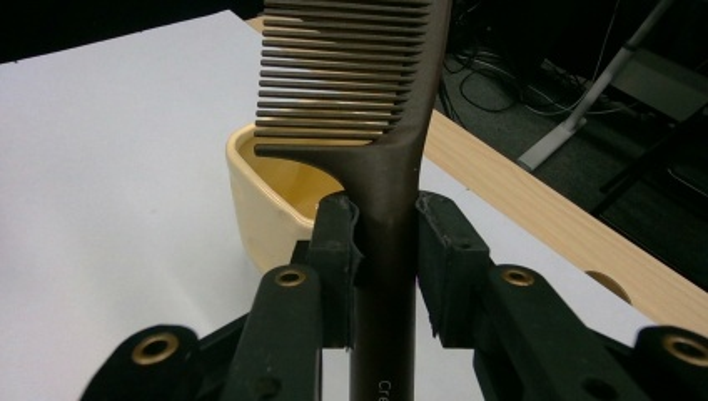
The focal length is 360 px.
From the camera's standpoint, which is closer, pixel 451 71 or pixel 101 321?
pixel 101 321

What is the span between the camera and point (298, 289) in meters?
0.066

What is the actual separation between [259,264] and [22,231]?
0.577 ft

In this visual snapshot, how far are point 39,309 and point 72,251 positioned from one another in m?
0.043

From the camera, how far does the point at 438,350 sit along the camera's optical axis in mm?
244

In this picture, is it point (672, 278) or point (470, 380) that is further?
point (672, 278)

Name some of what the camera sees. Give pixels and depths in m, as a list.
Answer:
- cup [266,201]: 0.173 m
- comb [354,76]: 0.098 m

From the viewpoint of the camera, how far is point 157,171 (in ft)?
1.009

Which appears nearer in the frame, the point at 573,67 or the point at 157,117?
the point at 157,117

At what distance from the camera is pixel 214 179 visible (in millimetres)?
310

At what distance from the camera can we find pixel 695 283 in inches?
44.24

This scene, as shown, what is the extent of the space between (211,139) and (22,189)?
5.72 inches

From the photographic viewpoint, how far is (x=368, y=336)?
0.095 metres

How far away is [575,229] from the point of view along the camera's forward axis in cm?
35.8

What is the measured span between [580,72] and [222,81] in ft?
5.447

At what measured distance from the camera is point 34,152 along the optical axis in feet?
0.989

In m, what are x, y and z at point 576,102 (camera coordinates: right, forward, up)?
(0.953, 1.538, 0.414)

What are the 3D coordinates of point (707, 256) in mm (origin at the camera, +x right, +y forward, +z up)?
(1162, 1187, -186)
